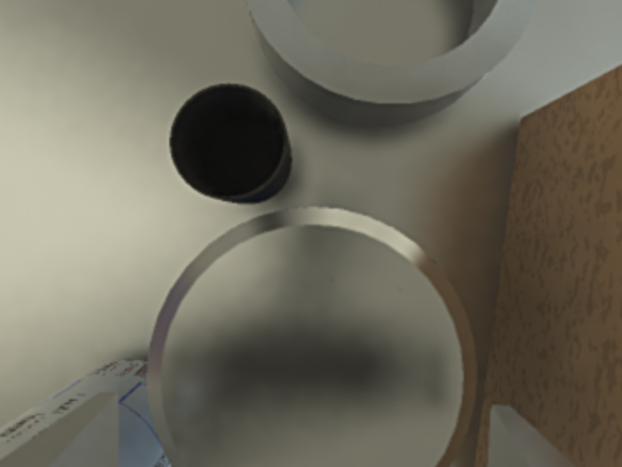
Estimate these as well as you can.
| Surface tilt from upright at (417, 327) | 90° |
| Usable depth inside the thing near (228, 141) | 5.4 centimetres |
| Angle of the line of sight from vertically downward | 1° |
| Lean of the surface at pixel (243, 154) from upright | 90° |
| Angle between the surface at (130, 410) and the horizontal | 90° |
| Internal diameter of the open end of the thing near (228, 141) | 3.3 centimetres |
